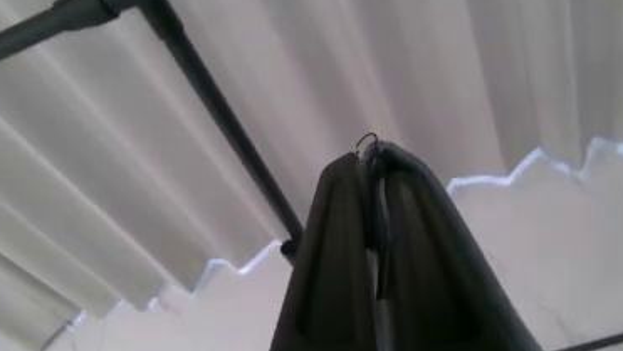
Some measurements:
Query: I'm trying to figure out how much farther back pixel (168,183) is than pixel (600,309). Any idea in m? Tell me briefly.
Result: With pixel (600,309) set to zero depth, pixel (168,183) sits at 0.21 m.
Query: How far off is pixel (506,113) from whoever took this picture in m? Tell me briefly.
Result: The camera is separated from pixel (506,113) by 1.39 m.
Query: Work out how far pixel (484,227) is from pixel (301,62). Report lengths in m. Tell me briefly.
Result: The estimated distance from pixel (301,62) to pixel (484,227) is 0.67 m.
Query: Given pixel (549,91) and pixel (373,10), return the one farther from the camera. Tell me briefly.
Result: Comparing how far pixel (549,91) and pixel (373,10) are from the camera, the farther is pixel (549,91).
